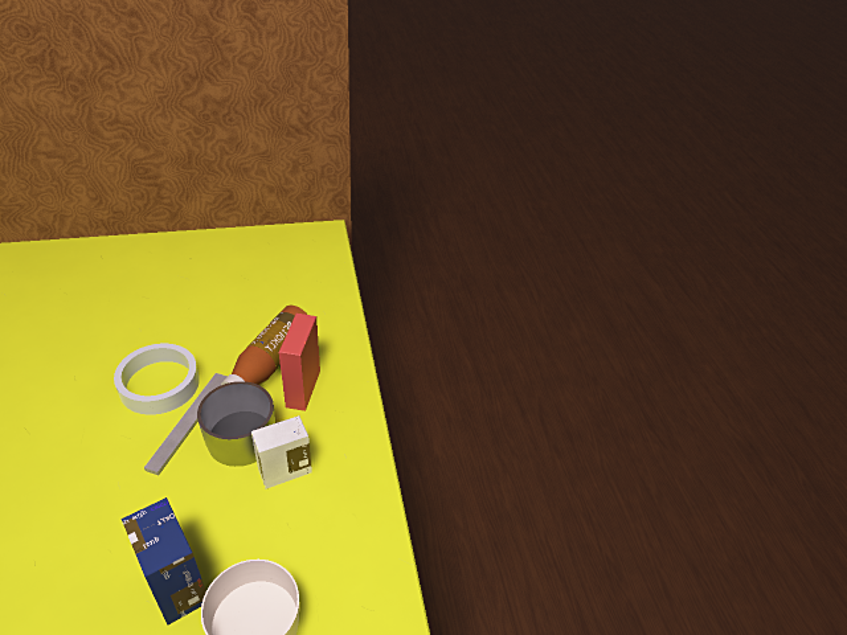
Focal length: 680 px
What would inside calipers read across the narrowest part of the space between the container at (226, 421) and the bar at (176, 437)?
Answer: around 2 cm
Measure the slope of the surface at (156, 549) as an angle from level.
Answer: around 0°
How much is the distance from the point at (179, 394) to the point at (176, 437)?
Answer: around 5 cm
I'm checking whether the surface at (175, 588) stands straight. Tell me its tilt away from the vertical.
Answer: around 0°
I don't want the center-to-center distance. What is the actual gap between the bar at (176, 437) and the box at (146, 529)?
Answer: around 10 cm
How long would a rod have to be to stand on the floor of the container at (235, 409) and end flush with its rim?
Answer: around 5 cm
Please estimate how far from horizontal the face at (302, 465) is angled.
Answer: around 90°
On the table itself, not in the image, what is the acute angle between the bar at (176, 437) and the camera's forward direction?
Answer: around 15°
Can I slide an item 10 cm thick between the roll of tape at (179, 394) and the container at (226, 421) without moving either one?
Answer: nope
